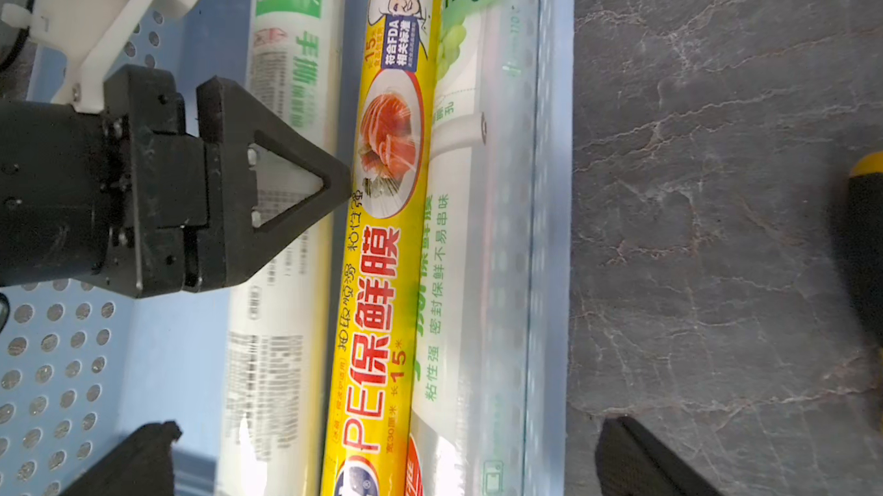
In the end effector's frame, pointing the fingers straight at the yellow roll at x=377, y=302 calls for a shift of 0.4 cm left and 3.7 cm down.
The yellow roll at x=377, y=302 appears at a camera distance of 20.0 cm.
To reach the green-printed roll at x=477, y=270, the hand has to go right.
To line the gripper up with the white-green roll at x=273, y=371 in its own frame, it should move 5.2 cm left and 6.5 cm down.
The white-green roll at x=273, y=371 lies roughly 12.1 cm from the fingertips.
